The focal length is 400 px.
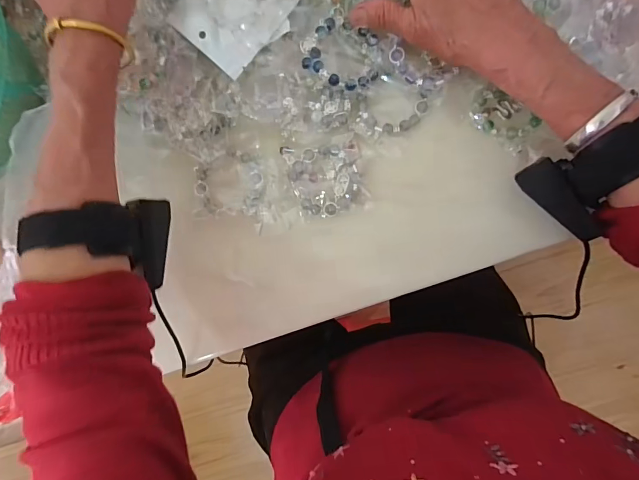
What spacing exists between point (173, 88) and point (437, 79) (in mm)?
221

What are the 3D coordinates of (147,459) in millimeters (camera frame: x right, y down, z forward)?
(-91, 116, 210)

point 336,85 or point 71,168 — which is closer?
point 71,168

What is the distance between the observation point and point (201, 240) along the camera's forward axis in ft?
1.187

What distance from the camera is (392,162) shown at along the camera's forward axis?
35.2 cm

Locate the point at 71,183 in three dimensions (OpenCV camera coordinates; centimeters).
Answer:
(-15.4, -3.5, 24.7)

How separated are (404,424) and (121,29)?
35.2 centimetres

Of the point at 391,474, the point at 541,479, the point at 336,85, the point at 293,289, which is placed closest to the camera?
the point at 541,479

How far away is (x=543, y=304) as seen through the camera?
3.750 feet

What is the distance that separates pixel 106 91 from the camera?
0.263 metres

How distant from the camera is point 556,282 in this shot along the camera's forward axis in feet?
3.639

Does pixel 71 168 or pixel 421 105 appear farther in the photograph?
pixel 421 105

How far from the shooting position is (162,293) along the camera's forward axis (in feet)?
1.166

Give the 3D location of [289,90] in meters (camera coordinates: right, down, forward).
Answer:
(-0.026, -0.129, 0.345)

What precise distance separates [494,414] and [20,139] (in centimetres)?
39.8

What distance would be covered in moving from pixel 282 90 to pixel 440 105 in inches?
5.35

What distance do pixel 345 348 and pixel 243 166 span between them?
1.129 ft

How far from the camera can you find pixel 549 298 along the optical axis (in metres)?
1.135

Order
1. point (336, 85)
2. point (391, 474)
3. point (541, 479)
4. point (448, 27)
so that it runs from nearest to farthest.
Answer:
point (541, 479) < point (391, 474) < point (448, 27) < point (336, 85)

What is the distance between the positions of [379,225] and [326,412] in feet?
0.649

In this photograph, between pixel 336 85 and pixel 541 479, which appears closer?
pixel 541 479

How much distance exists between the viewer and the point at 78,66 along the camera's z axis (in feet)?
0.815

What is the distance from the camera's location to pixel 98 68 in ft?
0.840
